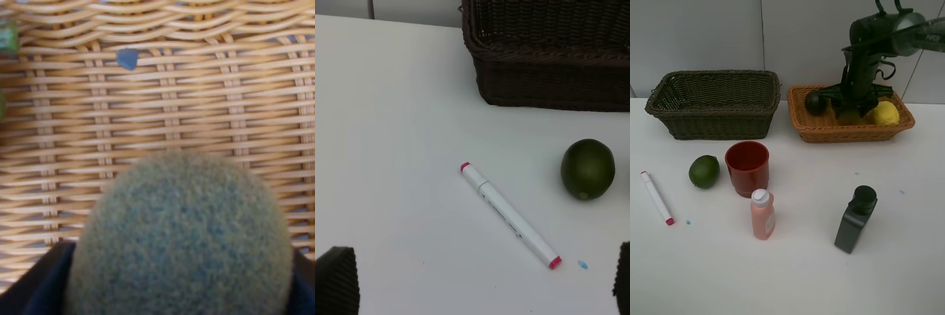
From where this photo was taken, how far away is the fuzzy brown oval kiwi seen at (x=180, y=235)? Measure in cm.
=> 9.9 cm.
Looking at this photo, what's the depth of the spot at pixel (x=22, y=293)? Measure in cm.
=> 10.0 cm.
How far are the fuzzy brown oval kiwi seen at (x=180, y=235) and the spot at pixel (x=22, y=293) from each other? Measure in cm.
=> 4.2 cm.
